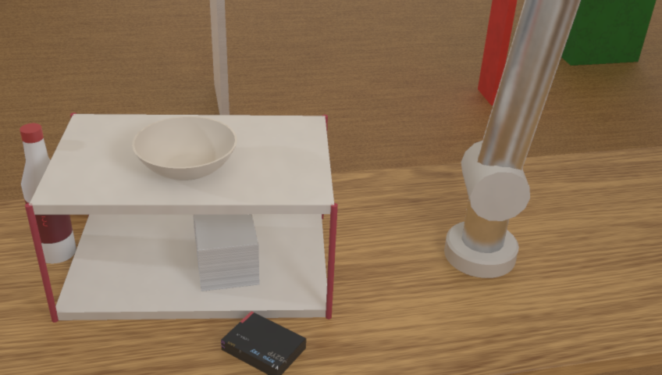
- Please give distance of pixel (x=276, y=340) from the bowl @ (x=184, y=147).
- Approx. 310 mm.
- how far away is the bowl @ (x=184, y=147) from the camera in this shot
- Approx. 1083 mm.
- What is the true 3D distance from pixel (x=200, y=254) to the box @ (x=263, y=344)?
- Approx. 165 mm.
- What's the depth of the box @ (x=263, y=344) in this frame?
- Approx. 1022 mm.
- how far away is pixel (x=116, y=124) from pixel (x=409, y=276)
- Approx. 521 mm.
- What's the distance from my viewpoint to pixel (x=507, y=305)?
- Approx. 1141 mm.
